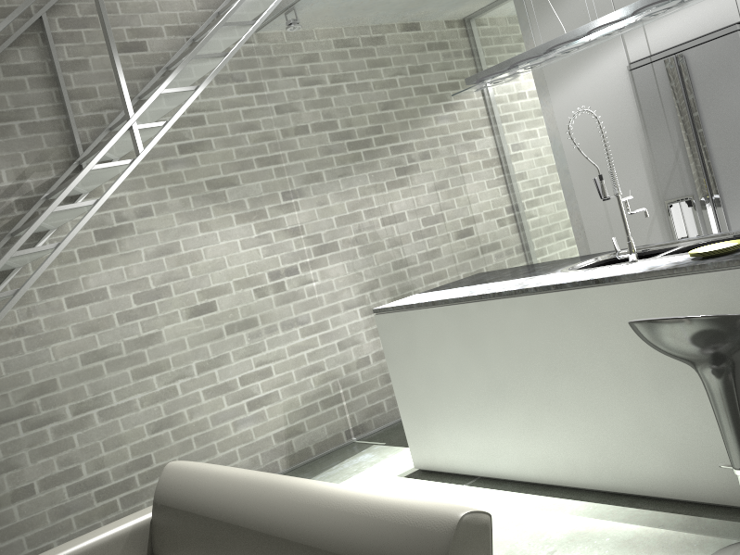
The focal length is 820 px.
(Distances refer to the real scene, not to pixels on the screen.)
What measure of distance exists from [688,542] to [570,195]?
3170 mm

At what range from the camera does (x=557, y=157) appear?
5.83 meters

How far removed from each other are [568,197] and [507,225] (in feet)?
4.15

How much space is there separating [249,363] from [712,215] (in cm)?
307

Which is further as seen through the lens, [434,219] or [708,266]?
[434,219]

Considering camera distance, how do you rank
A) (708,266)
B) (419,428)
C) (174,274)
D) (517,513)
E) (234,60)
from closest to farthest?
1. (708,266)
2. (517,513)
3. (419,428)
4. (174,274)
5. (234,60)

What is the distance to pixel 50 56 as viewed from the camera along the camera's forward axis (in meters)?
4.88

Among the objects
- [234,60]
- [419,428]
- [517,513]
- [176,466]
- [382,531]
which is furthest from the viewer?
[234,60]

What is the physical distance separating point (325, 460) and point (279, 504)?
122 inches

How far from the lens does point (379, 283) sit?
244 inches

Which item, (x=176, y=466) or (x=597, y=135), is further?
(x=597, y=135)

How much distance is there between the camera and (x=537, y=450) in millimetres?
3995

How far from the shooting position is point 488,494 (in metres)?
4.13

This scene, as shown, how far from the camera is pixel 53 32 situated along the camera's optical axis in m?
4.95

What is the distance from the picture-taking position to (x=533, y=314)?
3799mm

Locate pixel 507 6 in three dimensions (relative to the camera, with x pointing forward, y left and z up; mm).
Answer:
(6661, -1127, 2215)

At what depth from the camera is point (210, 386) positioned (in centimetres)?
530

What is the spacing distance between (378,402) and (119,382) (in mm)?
1945

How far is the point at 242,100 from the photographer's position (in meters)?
5.67

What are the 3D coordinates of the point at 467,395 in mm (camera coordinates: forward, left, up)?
(4290, -507, -610)

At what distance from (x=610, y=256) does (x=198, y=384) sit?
2654 millimetres

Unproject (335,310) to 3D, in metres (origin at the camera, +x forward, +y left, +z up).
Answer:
(5.93, 0.25, -0.24)

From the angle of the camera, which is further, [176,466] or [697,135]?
[697,135]
